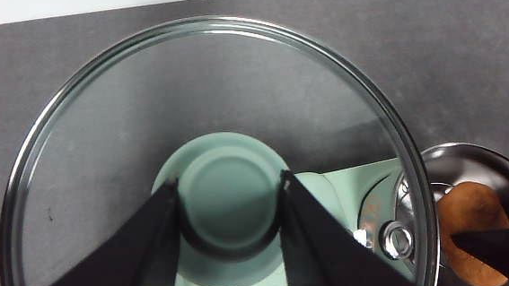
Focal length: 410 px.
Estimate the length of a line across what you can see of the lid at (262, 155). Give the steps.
Physical span ≈ 15.1 cm
Edge pixels: (16, 160), (416, 152)
Span in pixels = √((416 - 16)² + (160 - 152)²) = 400 px
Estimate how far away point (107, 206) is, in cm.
48.3
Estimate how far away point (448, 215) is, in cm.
37.9
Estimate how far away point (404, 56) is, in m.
0.61
